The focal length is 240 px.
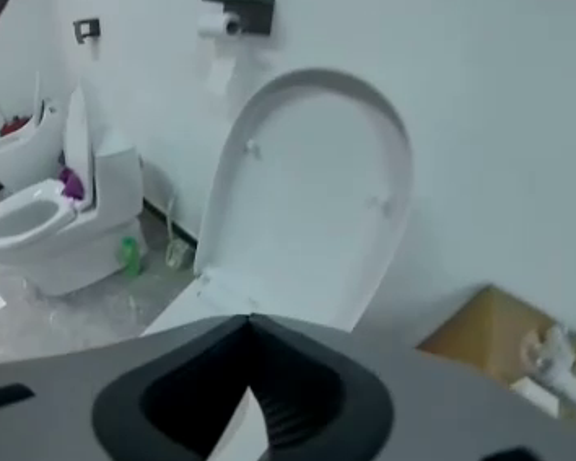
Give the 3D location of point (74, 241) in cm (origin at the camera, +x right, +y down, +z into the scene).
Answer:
(-82.1, 7.4, 74.5)

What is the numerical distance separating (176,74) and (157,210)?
82.9 centimetres

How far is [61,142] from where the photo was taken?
3.751 ft

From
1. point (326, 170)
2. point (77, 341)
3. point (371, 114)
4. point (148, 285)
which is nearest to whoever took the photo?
point (371, 114)

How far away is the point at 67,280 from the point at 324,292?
3.562 ft

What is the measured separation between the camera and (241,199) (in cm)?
51.6

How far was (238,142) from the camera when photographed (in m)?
0.445

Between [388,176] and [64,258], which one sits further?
[64,258]

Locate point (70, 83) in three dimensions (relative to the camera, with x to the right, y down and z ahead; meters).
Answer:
(-1.703, -1.123, 1.254)

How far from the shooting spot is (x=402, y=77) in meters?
0.429

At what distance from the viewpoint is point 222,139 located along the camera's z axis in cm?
76.2

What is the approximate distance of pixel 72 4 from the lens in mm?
781

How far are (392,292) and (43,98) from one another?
2173 millimetres

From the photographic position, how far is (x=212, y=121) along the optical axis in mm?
740

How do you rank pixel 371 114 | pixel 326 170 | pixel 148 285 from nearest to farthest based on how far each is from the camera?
pixel 371 114 → pixel 326 170 → pixel 148 285

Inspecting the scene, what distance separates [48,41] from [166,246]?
7.090 ft

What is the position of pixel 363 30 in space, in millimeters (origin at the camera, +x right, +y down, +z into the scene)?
(174, -403, 406)

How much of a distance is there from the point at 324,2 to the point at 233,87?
0.347 metres

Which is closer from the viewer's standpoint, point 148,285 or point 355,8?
point 355,8

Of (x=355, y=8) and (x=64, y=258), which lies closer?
(x=355, y=8)

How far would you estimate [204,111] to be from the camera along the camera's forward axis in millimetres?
737

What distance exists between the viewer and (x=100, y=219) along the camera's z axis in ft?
2.561

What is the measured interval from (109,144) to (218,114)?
427mm
